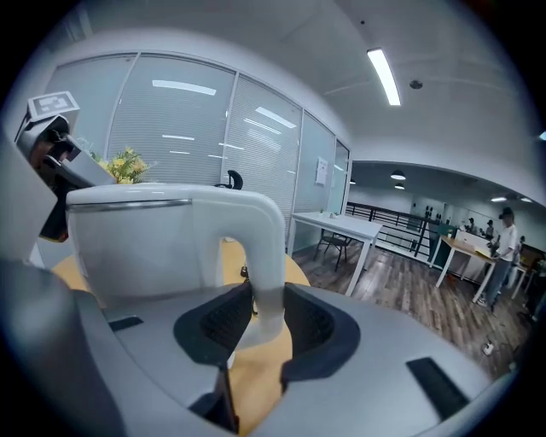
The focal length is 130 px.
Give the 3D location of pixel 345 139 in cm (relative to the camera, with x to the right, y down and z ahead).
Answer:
(176.0, -188.2, 248.7)

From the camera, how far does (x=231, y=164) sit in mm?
1221

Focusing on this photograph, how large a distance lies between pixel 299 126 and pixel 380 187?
11.656ft

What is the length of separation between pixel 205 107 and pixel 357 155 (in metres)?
3.451

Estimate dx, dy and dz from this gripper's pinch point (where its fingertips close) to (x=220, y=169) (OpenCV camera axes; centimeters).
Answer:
(-49.0, -54.6, 106.4)

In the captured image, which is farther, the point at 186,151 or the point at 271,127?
the point at 271,127

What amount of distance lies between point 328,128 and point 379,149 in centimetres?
154.8

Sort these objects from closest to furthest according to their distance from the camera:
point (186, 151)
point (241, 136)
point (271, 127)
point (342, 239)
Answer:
point (186, 151) < point (241, 136) < point (271, 127) < point (342, 239)

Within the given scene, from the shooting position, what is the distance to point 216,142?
1.075 meters

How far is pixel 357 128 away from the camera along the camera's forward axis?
2549mm

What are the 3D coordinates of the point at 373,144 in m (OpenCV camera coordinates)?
(2.495, -1.830, 2.387)

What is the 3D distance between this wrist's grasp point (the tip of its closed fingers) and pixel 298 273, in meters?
0.378

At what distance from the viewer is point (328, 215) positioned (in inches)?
66.83

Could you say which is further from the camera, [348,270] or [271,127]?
[348,270]

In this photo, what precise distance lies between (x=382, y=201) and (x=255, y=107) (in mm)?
4395

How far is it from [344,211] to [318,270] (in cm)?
213.9

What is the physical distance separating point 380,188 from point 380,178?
303 millimetres

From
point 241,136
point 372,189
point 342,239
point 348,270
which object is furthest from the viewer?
point 372,189

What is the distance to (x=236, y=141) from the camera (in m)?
1.184

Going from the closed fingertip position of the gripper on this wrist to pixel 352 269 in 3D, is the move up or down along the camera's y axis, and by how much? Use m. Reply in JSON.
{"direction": "down", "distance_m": 0.702}

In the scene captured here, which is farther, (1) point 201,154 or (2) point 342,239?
(2) point 342,239

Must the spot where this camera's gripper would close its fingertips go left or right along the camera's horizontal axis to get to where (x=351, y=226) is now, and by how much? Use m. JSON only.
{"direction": "right", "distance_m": 0.857}

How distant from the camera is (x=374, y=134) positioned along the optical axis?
2280 millimetres

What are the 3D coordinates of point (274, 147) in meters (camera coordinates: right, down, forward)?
(0.040, -0.895, 1.467)

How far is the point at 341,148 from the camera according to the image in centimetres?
253.1

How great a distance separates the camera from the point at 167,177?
2.956ft

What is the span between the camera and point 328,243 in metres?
1.994
